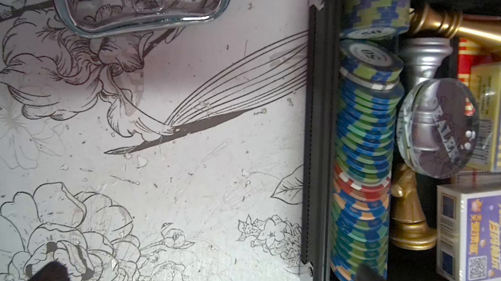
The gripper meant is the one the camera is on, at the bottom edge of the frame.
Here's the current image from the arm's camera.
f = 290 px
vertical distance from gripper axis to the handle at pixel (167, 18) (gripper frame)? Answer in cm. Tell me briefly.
Target offset 5.8 centimetres up.

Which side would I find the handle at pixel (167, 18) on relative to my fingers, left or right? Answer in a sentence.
It's left for the handle at pixel (167, 18).

